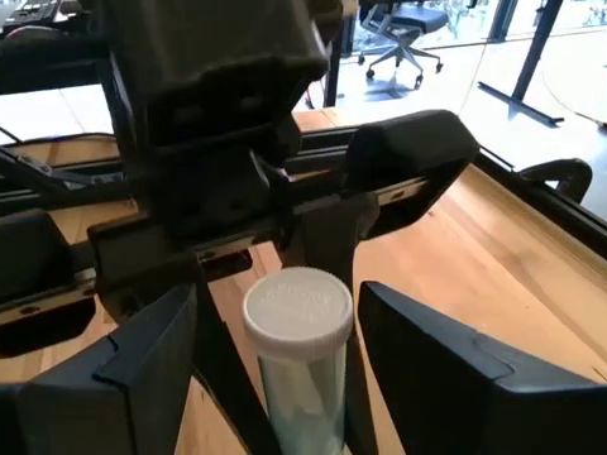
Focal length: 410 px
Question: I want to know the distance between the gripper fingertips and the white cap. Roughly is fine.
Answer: 1 cm.

